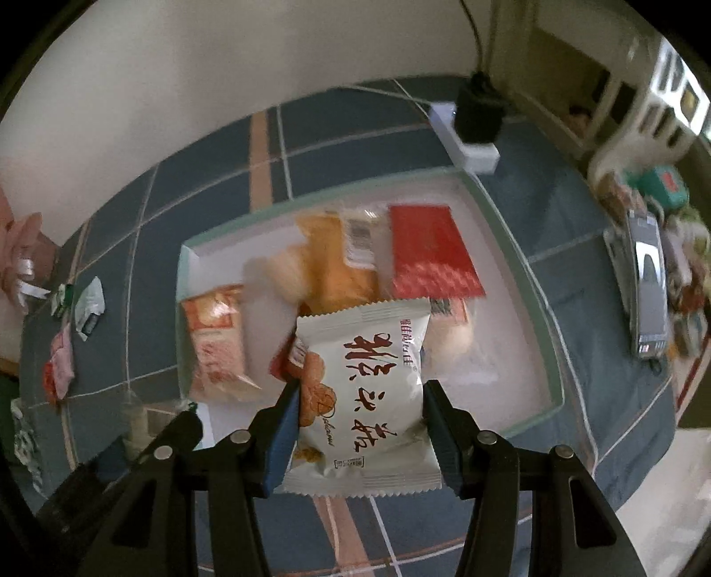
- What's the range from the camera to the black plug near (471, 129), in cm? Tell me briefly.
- Maybe 22.6 centimetres.
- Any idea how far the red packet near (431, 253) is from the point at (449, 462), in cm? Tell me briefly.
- My estimate is 14.7 centimetres.
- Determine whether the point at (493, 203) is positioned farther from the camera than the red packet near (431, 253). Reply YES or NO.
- YES
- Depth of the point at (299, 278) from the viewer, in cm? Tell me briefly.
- About 20.7 centimetres from the camera.
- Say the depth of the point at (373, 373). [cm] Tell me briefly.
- That's 11.1 centimetres.
